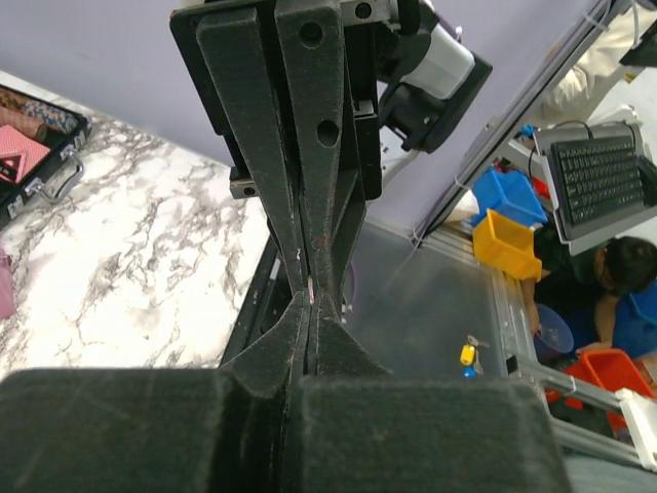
<question>Is the distance from the camera to the spot at pixel 428,399 greater than the distance to the spot at pixel 102,19?</question>
<answer>no</answer>
<question>Is the distance from the camera to the spot at pixel 218,421 greater than the distance to the spot at pixel 331,179?</question>
<answer>no</answer>
<question>Is the distance from the camera to the spot at pixel 101,245 greater than the distance to the spot at pixel 634,341?</question>
<answer>no</answer>
<question>Find the distance between the spot at pixel 264,347 and the camera. (Unit: millimetres) Roughly is fine. Write numbers in words.</question>
<answer>ninety-three millimetres</answer>
